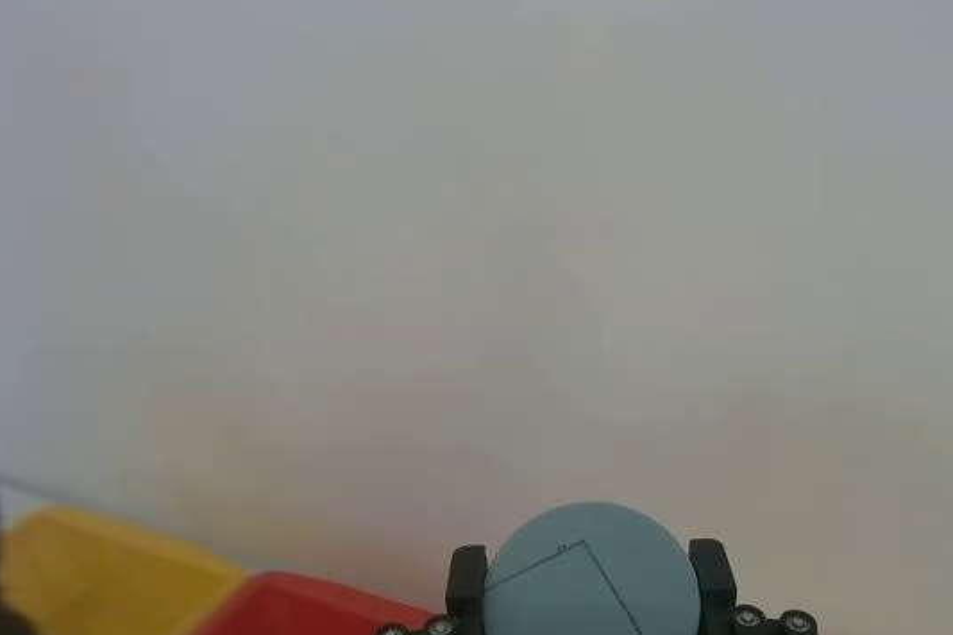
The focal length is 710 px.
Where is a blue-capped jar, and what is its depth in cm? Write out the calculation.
Location: (583, 609)
Endpoints: (485, 611), (700, 605)
Size in the image = sqrt((700 - 485)**2 + (611 - 605)**2) = 215 px
Physical size ~ 4.6 cm
Depth = focal length * physical size / size in the image = 710 * 4.6 / 215 = 15.2 cm
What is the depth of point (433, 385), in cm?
40.9
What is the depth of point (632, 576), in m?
0.151
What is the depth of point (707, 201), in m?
0.264
